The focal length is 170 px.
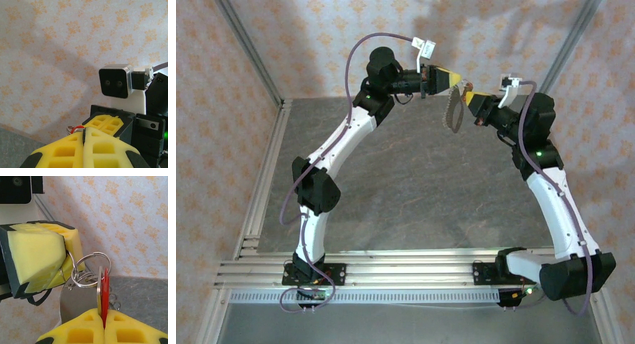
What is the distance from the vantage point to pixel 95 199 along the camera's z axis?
2.048ft

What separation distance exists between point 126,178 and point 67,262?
46.2cm

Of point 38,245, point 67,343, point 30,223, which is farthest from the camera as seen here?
point 30,223

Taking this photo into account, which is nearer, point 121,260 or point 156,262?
point 156,262

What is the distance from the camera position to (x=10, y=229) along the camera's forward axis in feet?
0.392

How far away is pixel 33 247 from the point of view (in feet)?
0.350

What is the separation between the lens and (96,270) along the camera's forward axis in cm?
99.1

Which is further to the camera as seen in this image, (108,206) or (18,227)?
(108,206)

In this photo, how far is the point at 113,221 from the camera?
2.102ft

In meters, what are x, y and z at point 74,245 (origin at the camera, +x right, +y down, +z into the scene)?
(-0.006, -0.010, 0.120)

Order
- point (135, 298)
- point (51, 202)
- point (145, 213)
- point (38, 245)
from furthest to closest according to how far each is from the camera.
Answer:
point (51, 202) > point (135, 298) > point (145, 213) > point (38, 245)

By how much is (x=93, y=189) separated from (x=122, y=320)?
59.1 centimetres

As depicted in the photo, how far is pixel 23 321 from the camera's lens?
32.73 inches

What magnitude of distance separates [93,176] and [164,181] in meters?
0.241

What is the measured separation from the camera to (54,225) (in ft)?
0.493

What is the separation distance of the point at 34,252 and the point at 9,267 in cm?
3.3

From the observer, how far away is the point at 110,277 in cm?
89.5

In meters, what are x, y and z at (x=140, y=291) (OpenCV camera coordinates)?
(0.231, 0.128, 0.687)

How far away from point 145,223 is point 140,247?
0.377ft

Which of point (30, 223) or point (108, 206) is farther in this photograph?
point (108, 206)

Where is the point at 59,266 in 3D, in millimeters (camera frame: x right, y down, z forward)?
(-15, 4, 112)

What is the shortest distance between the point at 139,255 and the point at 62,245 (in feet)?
2.033

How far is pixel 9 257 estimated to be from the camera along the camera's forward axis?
0.402 feet
